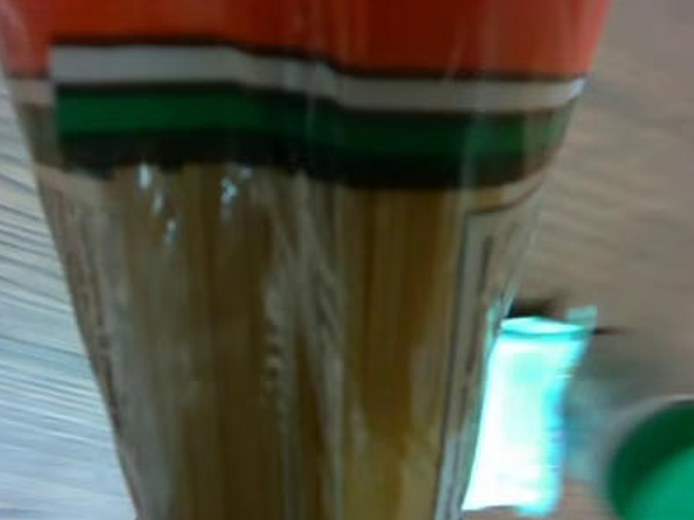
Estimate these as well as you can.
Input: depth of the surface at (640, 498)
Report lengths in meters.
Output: 0.225
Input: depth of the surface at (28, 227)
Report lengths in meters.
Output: 0.218
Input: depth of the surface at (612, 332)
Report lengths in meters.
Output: 0.298
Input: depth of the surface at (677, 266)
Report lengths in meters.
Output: 0.289
